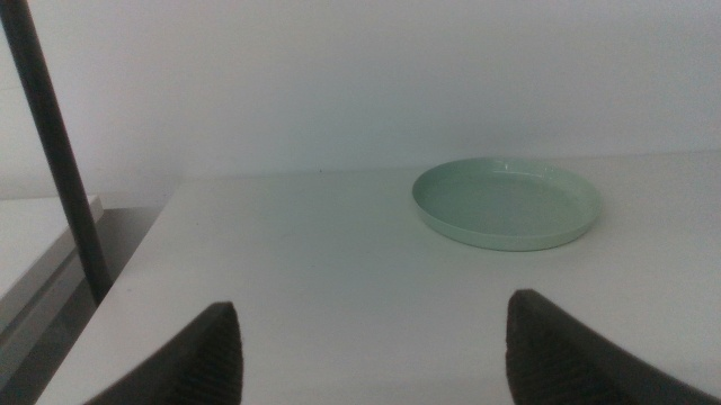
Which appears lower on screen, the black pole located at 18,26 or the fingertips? The fingertips are lower in the picture.
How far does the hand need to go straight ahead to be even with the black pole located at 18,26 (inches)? Looks like 10.5 inches.
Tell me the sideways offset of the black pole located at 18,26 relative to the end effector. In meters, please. 0.237 meters to the left or so.
